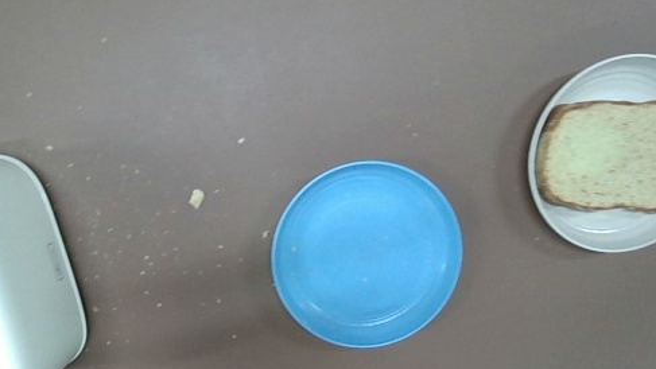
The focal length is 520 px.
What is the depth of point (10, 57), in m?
0.51
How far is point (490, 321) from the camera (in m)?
0.58
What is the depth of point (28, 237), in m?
0.47
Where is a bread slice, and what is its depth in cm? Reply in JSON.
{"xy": [606, 151], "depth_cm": 52.2}
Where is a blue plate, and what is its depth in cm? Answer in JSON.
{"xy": [367, 243], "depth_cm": 55.7}
